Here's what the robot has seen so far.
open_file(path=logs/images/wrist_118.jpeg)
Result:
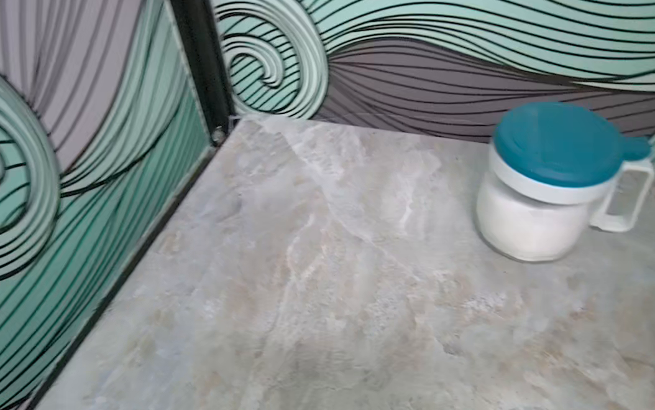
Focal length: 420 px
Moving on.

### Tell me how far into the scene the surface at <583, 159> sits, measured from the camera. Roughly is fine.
27 centimetres

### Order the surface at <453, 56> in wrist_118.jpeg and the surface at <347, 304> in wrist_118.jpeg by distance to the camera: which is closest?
the surface at <347, 304> in wrist_118.jpeg

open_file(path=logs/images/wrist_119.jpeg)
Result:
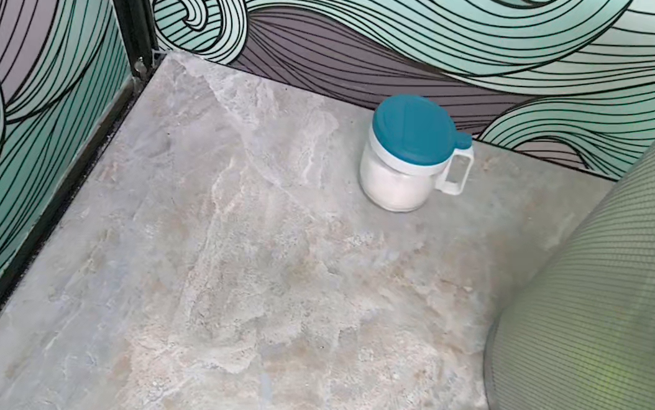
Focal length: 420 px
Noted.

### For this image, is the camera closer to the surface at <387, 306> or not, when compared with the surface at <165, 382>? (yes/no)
no

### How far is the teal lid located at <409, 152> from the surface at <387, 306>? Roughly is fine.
14 centimetres

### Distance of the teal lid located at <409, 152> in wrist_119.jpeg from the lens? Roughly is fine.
40 centimetres

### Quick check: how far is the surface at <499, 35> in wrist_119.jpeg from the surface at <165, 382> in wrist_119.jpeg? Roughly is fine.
48 centimetres

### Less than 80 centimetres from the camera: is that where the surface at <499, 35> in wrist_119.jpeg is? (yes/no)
yes

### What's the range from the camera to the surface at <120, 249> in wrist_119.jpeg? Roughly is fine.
38 centimetres

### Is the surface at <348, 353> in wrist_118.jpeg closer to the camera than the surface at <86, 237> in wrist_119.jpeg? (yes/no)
yes

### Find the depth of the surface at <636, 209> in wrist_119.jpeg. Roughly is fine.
20 centimetres

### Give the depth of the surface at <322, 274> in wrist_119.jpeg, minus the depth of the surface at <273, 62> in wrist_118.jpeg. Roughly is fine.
-8 centimetres

